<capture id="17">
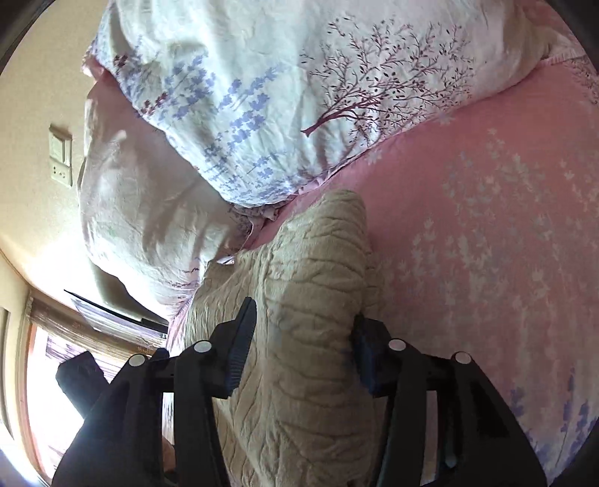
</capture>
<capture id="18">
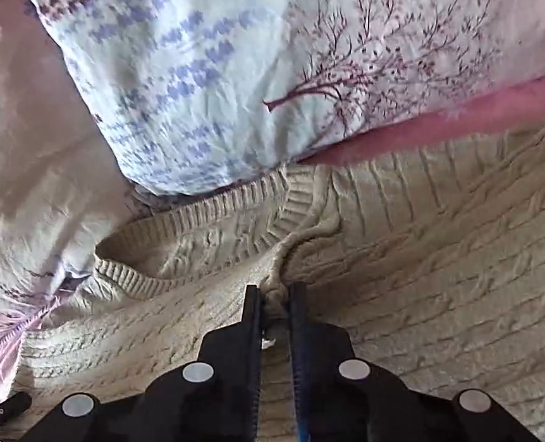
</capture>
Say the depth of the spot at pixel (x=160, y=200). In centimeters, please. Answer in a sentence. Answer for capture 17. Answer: The range from the camera to the spot at pixel (x=160, y=200) is 25.9 cm.
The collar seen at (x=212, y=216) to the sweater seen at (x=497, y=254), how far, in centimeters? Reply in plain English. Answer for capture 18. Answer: Straight-line distance, the collar seen at (x=212, y=216) to the sweater seen at (x=497, y=254): 21.0 cm.
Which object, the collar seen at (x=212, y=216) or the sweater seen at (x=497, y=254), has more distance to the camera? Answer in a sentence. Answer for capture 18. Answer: Of the collar seen at (x=212, y=216) and the sweater seen at (x=497, y=254), the one with the larger depth is the collar.
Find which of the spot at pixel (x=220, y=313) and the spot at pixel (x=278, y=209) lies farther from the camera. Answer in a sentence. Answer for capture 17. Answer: Given the spot at pixel (x=220, y=313) and the spot at pixel (x=278, y=209), the farther one from the lens is the spot at pixel (x=278, y=209).
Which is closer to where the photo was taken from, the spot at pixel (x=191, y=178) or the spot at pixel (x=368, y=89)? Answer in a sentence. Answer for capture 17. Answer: Of the spot at pixel (x=191, y=178) and the spot at pixel (x=368, y=89), nearest the camera position is the spot at pixel (x=368, y=89).
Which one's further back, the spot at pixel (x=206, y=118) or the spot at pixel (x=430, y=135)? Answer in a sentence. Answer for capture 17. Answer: For the spot at pixel (x=206, y=118) versus the spot at pixel (x=430, y=135), the deeper object is the spot at pixel (x=206, y=118).
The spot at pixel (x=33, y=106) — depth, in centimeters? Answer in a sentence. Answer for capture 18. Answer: The scene depth at the spot at pixel (x=33, y=106) is 25.7 cm.
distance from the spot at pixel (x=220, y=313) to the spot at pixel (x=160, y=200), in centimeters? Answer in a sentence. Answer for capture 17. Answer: In the real scene, the spot at pixel (x=220, y=313) and the spot at pixel (x=160, y=200) are separated by 17.4 cm, point to point.
